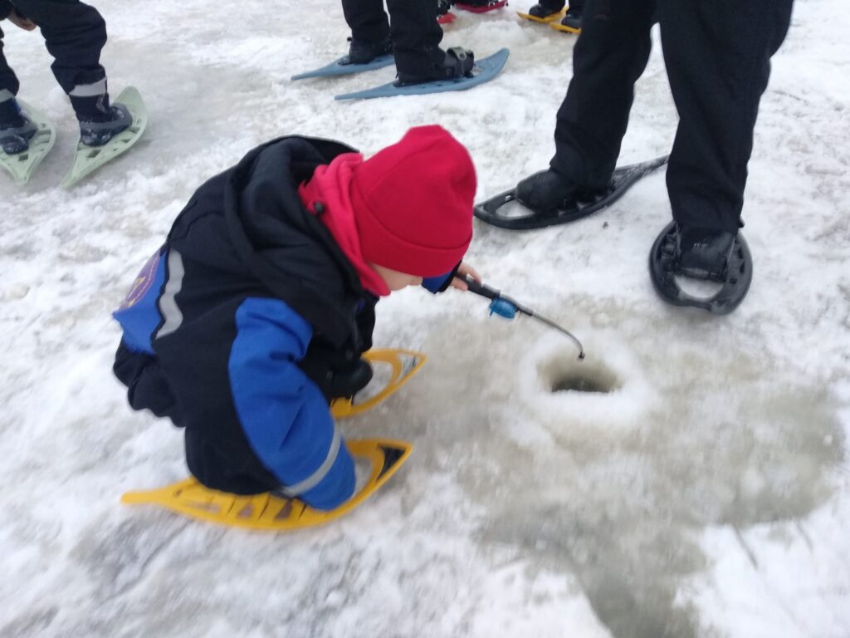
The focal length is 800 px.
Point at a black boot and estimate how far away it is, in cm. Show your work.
Pixel: (442, 70)
Opposite edges: (395, 83), (474, 57)
Apparent size = √((474 - 395)² + (83 - 57)²) = 83 px
True size ≈ 29.3 cm
Distance from the camera = focal length × true size / apparent size = 800 × 29.3 / 83 = 282.4 cm
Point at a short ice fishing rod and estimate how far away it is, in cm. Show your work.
Pixel: (514, 308)
Opposite edges: (457, 277), (583, 346)
Apparent size = √((583 - 457)² + (346 - 277)²) = 144 px
True size ≈ 28.0 cm
Distance from the camera = focal length × true size / apparent size = 800 × 28.0 / 144 = 155.6 cm
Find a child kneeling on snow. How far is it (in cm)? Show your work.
Pixel: (290, 303)
Opposite edges: (188, 463), (429, 126)
Apparent size = √((429 - 188)² + (463 - 126)²) = 414 px
True size ≈ 62.4 cm
Distance from the camera = focal length × true size / apparent size = 800 × 62.4 / 414 = 120.6 cm
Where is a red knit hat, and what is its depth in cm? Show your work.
Pixel: (416, 203)
Opposite edges: (403, 272), (429, 126)
Apparent size = √((429 - 403)² + (272 - 126)²) = 148 px
True size ≈ 22.0 cm
Distance from the camera = focal length × true size / apparent size = 800 × 22.0 / 148 = 118.9 cm
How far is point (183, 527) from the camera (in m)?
1.41
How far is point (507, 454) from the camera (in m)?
1.48
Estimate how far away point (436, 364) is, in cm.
167.0
